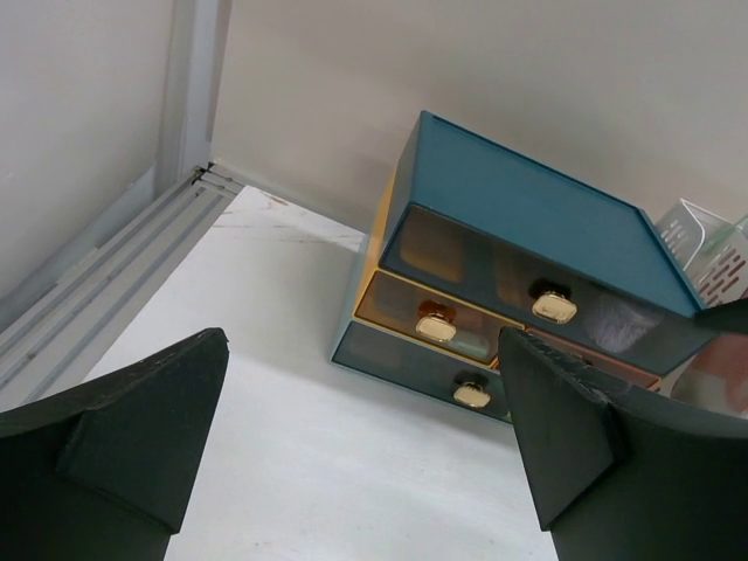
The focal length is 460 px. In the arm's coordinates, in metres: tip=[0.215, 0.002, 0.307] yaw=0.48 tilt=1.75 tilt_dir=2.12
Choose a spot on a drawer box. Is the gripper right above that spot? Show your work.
Drawer box: at (526, 234)
Where the gripper would land: below the picture
Error right in the picture ≈ 0.180 m
Error up in the picture ≈ 0.248 m
Picture right, in the arm's axes = (cos(yaw), sin(yaw)) = (cos(0.48), sin(0.48)) = (0.887, 0.462)
Picture up, in the arm's axes = (-sin(yaw), cos(yaw)) = (-0.462, 0.887)
Move = error right × picture right + error up × picture up = 0.180 × (0.887, 0.462) + 0.248 × (-0.462, 0.887) = (0.045, 0.303) m
Goal = tip + move = (0.215, 0.002) + (0.045, 0.303) = (0.260, 0.305) m
Distance to move = √(0.045² + 0.303²) = 0.306 m
Lined up (within 0.02 m)? 0.306 ≥ 0.02, so no
